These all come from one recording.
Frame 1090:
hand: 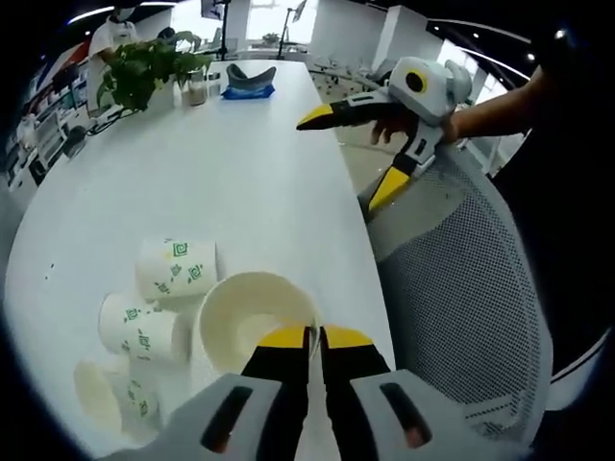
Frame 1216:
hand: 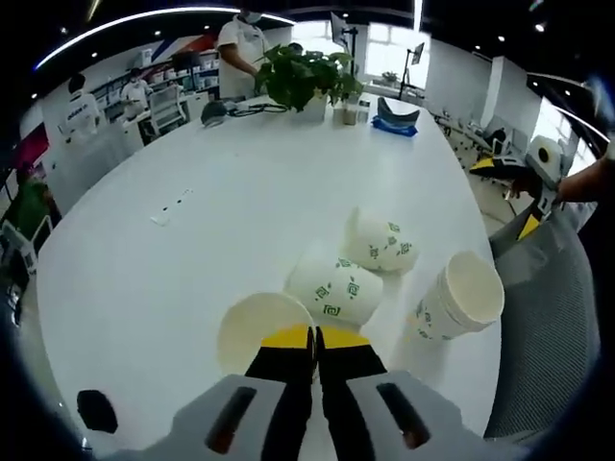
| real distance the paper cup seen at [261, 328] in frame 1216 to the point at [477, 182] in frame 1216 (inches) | 129.5 |
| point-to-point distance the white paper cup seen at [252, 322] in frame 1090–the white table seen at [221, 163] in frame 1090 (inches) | 12.3 |
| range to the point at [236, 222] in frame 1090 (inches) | 10.7 |
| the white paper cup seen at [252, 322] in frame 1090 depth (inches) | 4.9 |
